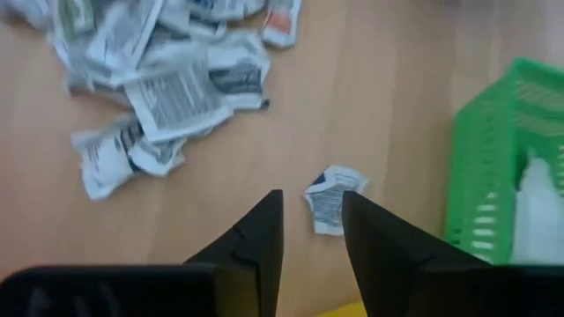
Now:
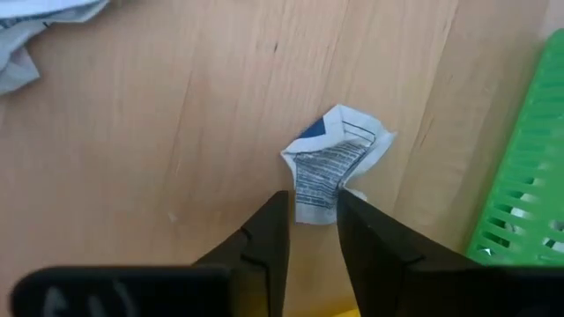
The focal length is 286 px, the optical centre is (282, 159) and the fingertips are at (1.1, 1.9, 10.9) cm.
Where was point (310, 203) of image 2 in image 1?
[323, 222]
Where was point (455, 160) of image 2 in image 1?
[415, 194]
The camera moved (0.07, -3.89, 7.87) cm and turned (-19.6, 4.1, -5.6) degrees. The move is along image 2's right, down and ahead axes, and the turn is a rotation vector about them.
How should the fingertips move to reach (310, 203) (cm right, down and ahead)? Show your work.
Match in image 1: (323, 222)
Lens distortion: small
Without the rotation = (323, 222) rotated by (19.6, -4.1, 5.6) degrees = (300, 126)
Disparity in y = 126 - 203 = -77 px
Pixels from centre = 126 - 159 = -33 px
Depth = (focal length × move down - pixels from centre × move ahead) / disparity = (286 × (-3.89) - (-33) × 7.87) / (-77) = (-1112.54 - (-259.71)) / (-77) = -852.83 / (-77) = 11.1 cm
Right of the camera = (x - centre x) × depth / focal length = (310 - 282) × 11.1 / 286 = 1.1 cm
Down from the camera = (y - centre y) × depth / focal length = (203 - 159) × 11.1 / 286 = 1.7 cm
Offset = (right, down, depth) - fingertips = (1.1, 1.7, 11.1) - (1.1, 1.9, 10.9) = (0.0, -0.2, 0.2) cm
If I closed now, would that point be between the fingertips? yes
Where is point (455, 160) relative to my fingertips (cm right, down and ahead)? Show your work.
Match in image 1: (415, 194)
Lens distortion: small
Without the rotation = (415, 194) rotated by (19.6, -4.1, 5.6) degrees = (393, 107)
Disparity in x = 393 - 455 = -62 px
Pixels from centre = 393 - 282 = 111 px
Depth = (focal length × move right - pixels from centre × move ahead) / disparity = (286 × 0.07 - 111 × 7.87) / (-62) = (20.02 - 873.57) / (-62) = -853.55 / (-62) = 13.8 cm
Right of the camera = (x - centre x) × depth / focal length = (455 - 282) × 13.8 / 286 = 8.3 cm
Down from the camera = (y - centre y) × depth / focal length = (160 - 159) × 13.8 / 286 = 0.0 cm
Offset = (right, down, depth) - fingertips = (8.3, 0.0, 13.8) - (1.1, 1.9, 10.9) = (7.2, -1.9, 2.9) cm
If I closed now, would that point be between the fingertips? no
